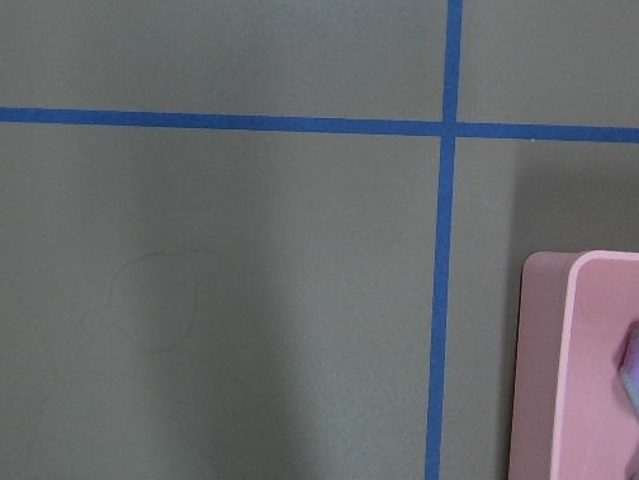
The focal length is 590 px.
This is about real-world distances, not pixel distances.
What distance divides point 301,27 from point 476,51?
0.391ft

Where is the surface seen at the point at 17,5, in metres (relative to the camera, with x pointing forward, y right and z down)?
(0.398, -0.210, -0.163)

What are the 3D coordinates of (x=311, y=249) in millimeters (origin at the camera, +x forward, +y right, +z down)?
(404, -6, 6)

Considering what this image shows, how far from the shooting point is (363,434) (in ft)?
1.351

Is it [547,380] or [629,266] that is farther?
[629,266]

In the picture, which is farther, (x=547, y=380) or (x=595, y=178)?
(x=595, y=178)

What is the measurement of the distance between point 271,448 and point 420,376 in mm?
115

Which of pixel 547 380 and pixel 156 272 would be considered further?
pixel 156 272

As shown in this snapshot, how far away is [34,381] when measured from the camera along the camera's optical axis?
1.364 ft

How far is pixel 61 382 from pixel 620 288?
39.0 centimetres

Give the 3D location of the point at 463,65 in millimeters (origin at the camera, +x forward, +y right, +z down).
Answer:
(393, 97, -118)

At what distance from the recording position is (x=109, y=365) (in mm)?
414

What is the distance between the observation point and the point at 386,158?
0.398 meters

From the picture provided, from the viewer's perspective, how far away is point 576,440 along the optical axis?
0.404 m

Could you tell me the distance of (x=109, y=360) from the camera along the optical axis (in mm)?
413

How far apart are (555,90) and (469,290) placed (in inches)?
5.74

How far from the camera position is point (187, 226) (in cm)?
40.5

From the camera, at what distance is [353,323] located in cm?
40.7

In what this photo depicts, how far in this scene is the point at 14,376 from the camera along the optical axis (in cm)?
41.6

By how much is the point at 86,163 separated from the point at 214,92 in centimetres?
10.2

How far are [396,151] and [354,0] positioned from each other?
0.106 meters
